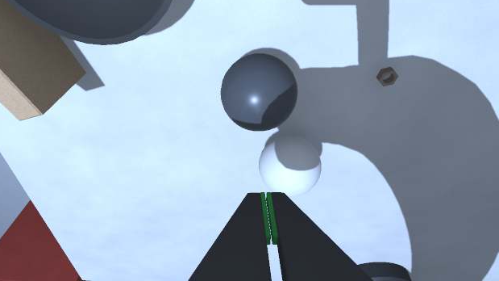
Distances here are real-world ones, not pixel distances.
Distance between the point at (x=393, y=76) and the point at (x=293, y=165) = 80 mm
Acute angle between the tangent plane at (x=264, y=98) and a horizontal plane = 23°
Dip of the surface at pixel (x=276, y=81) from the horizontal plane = 51°
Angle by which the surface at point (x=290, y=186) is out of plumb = 82°
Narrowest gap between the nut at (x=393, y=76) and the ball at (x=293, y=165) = 56 mm
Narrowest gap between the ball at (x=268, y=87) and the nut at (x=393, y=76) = 53 mm
